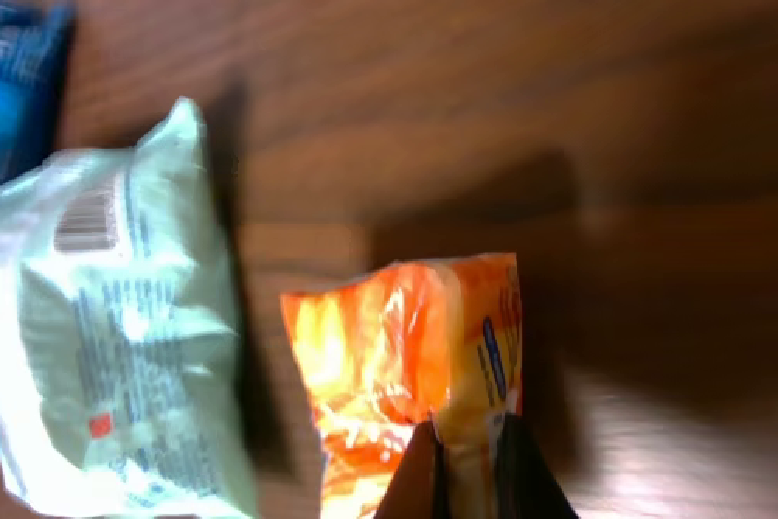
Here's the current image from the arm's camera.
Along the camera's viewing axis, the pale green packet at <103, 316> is thirteen centimetres out.
